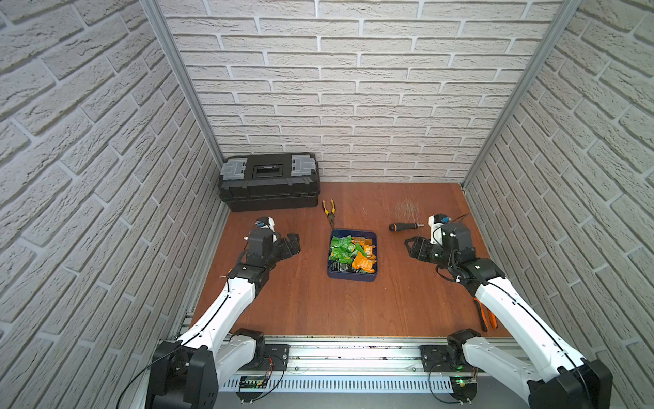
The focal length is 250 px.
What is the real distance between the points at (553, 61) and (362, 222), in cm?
83.0
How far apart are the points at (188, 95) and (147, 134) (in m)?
0.271
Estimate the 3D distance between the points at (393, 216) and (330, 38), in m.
0.719
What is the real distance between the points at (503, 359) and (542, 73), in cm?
88.5
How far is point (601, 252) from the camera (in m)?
0.625
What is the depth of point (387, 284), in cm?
90.8
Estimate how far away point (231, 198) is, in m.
1.011
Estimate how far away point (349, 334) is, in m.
0.805
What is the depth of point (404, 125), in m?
1.028
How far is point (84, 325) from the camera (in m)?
0.541
